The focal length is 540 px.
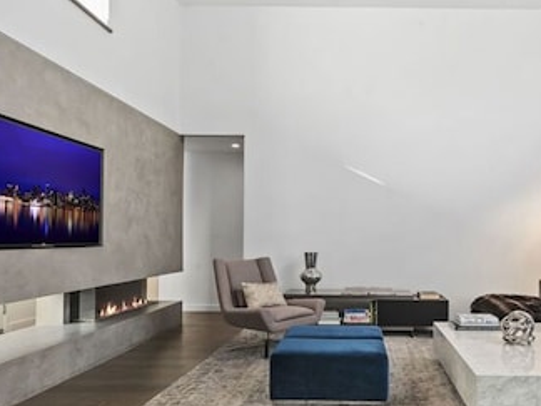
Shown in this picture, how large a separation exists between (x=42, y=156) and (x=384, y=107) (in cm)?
400

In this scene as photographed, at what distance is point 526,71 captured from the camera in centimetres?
641

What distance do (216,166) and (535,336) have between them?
549cm

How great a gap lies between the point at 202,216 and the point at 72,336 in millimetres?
3883

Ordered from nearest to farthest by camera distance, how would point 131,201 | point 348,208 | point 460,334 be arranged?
point 460,334 < point 131,201 < point 348,208

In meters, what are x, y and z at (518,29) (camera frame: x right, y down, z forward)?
(3.12, -2.19, 6.45)

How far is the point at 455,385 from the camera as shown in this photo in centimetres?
347

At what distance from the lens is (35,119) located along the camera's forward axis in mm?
4175

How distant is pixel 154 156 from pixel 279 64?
196 centimetres

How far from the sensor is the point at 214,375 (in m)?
4.26

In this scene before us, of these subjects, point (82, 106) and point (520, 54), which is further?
point (520, 54)

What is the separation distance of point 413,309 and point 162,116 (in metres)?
3.64

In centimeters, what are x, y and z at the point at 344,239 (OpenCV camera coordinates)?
(94, 46, 668)

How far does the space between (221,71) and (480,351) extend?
16.3 feet

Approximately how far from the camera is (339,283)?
21.8 feet

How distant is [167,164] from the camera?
6.66 meters

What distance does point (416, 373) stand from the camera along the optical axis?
13.3 ft

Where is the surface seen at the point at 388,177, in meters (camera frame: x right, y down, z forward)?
(1.48, -0.31, 6.63)

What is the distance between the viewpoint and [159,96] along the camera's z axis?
21.5ft

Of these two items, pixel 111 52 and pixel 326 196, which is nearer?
pixel 111 52

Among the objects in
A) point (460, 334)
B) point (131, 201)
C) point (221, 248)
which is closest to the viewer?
point (460, 334)

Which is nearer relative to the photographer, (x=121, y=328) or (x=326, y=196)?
(x=121, y=328)

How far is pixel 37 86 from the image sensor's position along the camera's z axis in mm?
4209
